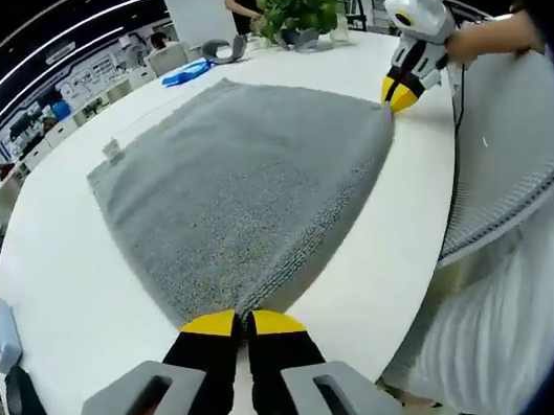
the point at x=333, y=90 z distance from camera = 0.33 meters
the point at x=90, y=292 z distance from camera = 0.14 meters
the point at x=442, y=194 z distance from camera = 0.16 meters
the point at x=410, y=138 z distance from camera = 0.22 meters
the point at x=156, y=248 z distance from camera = 0.16 meters
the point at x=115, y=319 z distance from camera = 0.12 meters
